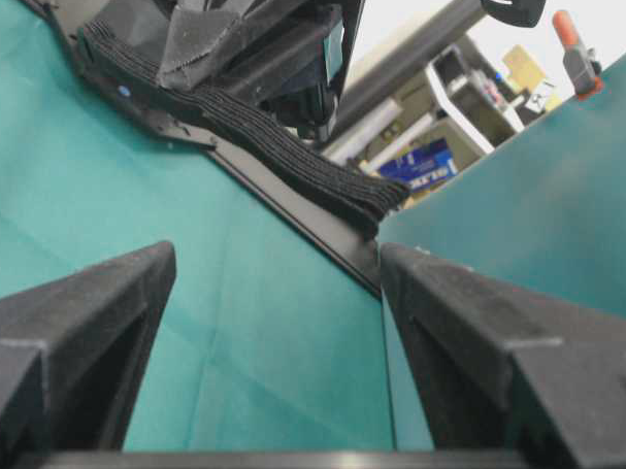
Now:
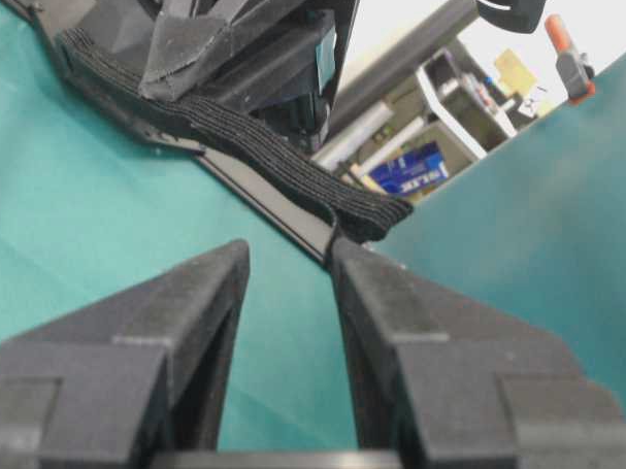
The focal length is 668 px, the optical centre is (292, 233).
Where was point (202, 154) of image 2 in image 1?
[213, 148]
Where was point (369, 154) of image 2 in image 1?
[378, 150]
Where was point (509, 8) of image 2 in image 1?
[511, 3]
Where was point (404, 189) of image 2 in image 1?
[413, 185]
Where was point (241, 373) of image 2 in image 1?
[252, 362]
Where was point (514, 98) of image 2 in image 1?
[523, 94]
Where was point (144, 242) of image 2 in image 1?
[157, 234]
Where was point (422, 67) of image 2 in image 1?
[431, 64]
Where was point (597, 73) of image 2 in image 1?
[604, 69]
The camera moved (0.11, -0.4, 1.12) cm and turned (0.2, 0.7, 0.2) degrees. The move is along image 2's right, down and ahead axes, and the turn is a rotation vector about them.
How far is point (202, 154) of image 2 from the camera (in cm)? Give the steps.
Same point in image 1: (213, 148)
Lens distortion: small
With the camera's turn undone = (213, 148) rotated by (-0.2, -0.7, -0.2) degrees = (204, 151)
Shift in y = 151 − 154 = -3 px, too small to triangulate
Depth ≈ 67.8 cm
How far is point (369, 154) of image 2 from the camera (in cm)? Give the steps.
Same point in image 1: (378, 150)
Lens distortion: small
With the camera's turn undone = (378, 150) rotated by (-0.2, -0.7, -0.2) degrees = (369, 152)
Shift in y = 152 − 154 = -2 px, too small to triangulate
Depth ≈ 293.7 cm
